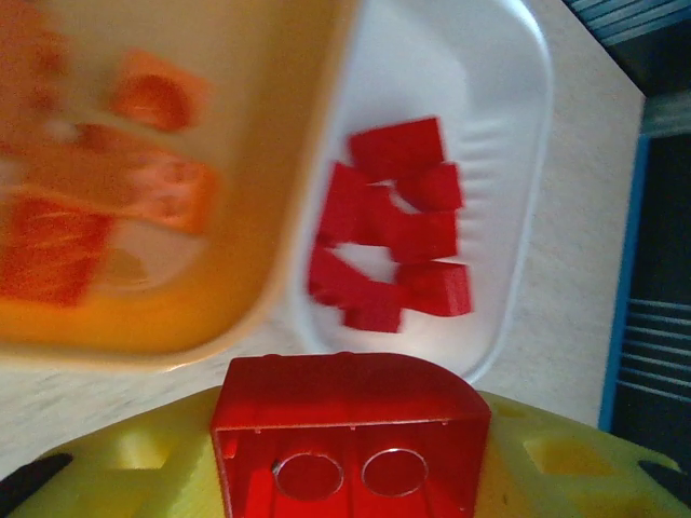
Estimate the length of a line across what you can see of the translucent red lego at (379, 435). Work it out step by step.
Real size: about 4.7 cm
Opposite edges: (212, 435), (486, 435)
Size in the image = 486 - 212 = 274 px
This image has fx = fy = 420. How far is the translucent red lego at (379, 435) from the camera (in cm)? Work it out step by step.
Depth = focal length * real size / size in the image = 420 * 4.7 / 274 = 7.2 cm
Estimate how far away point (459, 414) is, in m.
0.07
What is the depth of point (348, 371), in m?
0.08
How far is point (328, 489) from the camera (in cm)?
7.2
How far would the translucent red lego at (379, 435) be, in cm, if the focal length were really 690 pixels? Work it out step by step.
Depth = focal length * real size / size in the image = 690 * 4.7 / 274 = 11.8 cm
